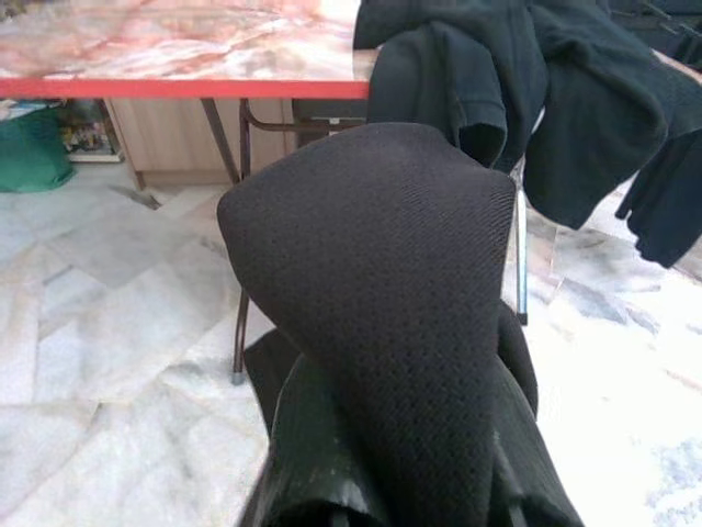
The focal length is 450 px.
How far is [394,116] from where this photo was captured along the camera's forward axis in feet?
1.320

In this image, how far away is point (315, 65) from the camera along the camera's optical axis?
428mm

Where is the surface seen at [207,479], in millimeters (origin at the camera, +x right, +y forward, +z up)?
(-273, 826, -403)

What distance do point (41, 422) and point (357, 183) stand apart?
1090 mm

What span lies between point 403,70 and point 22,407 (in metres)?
1.013

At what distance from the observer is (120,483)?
0.815 m

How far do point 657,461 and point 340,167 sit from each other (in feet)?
3.545

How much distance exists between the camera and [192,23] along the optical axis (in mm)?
528

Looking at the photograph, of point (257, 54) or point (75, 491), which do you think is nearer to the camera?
point (257, 54)

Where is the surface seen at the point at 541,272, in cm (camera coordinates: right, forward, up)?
(54.6, 130.6, -3.1)

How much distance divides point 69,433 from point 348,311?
41.42 inches

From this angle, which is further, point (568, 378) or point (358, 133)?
point (568, 378)

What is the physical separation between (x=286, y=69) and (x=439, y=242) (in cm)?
40.2

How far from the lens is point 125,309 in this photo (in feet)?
3.717

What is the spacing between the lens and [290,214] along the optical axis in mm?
75

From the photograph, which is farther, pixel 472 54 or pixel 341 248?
pixel 472 54

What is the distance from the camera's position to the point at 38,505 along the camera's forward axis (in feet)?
2.577

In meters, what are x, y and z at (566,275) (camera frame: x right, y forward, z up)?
(0.619, 1.302, -0.038)

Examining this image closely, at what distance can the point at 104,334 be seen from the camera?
107.2 centimetres

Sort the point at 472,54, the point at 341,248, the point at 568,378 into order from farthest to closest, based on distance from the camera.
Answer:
the point at 568,378
the point at 472,54
the point at 341,248

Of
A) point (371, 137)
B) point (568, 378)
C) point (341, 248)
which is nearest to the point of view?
point (341, 248)

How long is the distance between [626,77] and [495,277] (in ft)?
1.437

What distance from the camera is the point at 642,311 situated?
120.3 centimetres
